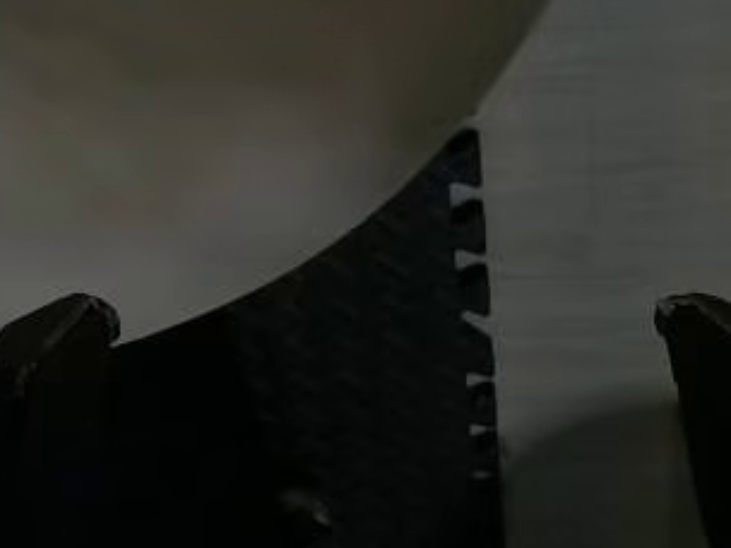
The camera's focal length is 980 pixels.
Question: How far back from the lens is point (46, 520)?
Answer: approx. 85 mm

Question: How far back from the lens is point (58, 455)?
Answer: approx. 89 mm

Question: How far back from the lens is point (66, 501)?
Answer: approx. 91 mm

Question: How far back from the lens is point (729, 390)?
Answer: approx. 97 mm

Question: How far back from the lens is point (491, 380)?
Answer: approx. 771 mm

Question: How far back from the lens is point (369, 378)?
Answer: approx. 770 mm

